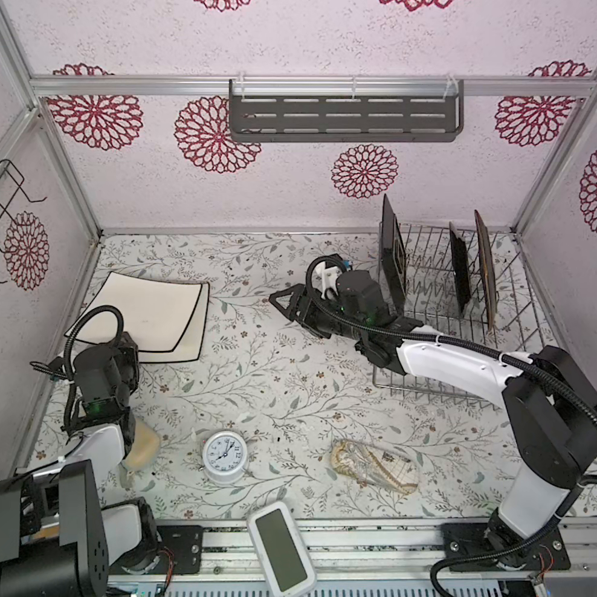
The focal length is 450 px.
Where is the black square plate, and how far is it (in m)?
(393, 257), 0.922 m
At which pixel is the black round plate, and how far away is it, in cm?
(459, 248), 95.3 cm
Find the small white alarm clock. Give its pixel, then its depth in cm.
(225, 456), 82.3 cm
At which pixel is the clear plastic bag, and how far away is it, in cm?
(370, 467), 81.5 cm
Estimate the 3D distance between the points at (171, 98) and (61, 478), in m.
0.793
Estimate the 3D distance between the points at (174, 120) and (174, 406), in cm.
63.3
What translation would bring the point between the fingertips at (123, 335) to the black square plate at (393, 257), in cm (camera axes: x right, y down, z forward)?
54.2, -15.7, 2.8
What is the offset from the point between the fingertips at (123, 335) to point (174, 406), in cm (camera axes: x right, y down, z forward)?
9.4, 15.1, 3.2
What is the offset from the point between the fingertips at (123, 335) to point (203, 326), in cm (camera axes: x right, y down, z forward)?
13.3, -0.2, 13.5
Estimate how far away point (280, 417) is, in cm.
91.1
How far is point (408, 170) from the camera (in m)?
1.149
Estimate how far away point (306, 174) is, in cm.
114.7
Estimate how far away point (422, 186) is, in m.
1.184
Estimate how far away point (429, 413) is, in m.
0.916
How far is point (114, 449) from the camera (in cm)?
61.8
